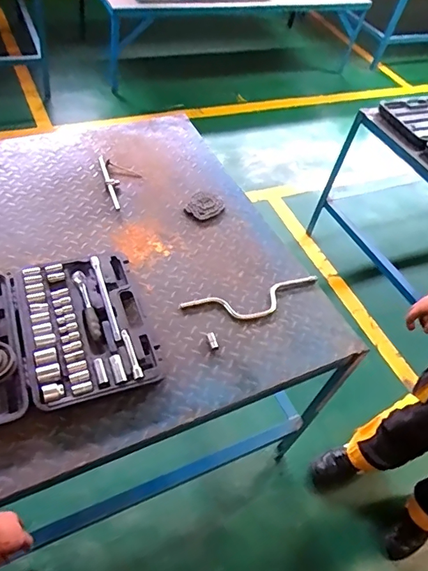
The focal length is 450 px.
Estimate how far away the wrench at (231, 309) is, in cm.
110.9
